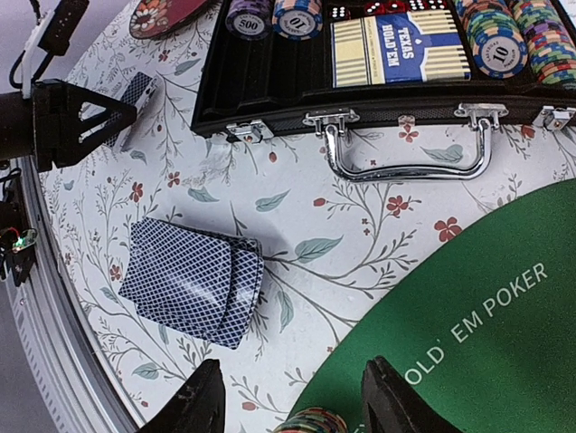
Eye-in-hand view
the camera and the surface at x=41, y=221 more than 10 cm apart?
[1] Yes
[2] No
[1]
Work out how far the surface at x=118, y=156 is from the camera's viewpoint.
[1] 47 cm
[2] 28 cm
[2]
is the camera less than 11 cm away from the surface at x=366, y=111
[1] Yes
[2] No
[2]
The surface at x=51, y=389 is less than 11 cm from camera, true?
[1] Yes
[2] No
[2]
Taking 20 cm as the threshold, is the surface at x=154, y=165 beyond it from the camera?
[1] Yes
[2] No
[1]
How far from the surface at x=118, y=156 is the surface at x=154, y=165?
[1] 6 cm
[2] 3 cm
[1]
